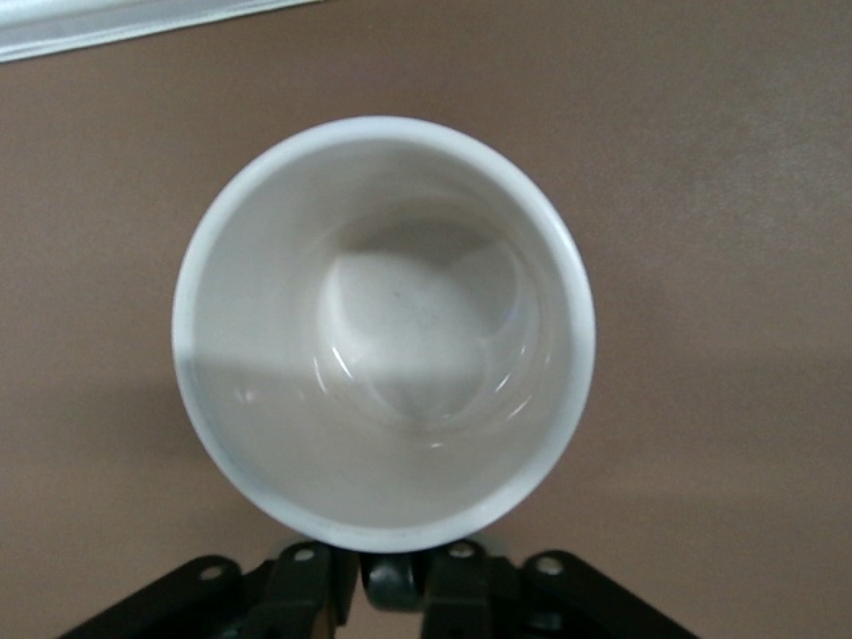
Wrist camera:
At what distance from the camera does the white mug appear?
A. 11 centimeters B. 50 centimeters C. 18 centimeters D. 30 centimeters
C

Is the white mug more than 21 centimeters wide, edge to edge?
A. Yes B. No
B

